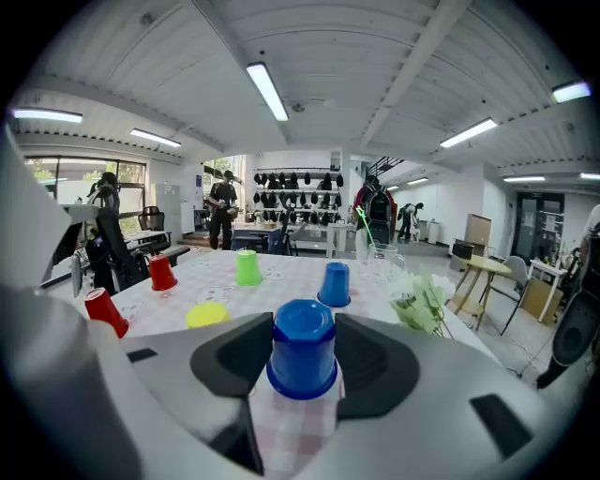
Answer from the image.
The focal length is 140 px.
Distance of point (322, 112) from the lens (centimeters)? 209.3
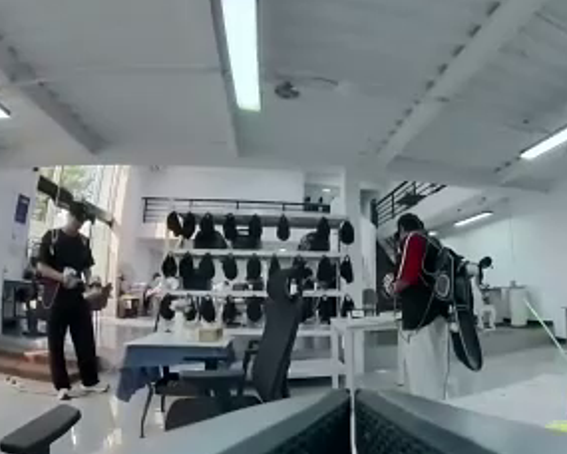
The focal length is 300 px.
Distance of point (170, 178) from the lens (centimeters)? 539.9
